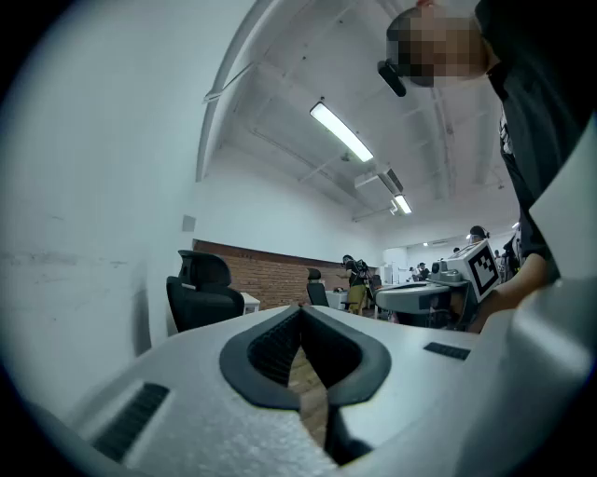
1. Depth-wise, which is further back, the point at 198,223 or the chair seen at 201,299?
the point at 198,223
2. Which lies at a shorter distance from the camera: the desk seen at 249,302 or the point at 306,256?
the desk seen at 249,302
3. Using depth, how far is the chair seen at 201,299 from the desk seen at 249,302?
3.5 feet
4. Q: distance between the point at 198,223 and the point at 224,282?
5.0 feet
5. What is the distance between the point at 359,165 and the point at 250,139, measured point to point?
7.4 feet
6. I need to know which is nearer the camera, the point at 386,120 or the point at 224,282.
the point at 224,282
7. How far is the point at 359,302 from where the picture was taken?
7.6 feet
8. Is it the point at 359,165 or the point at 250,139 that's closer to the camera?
the point at 250,139
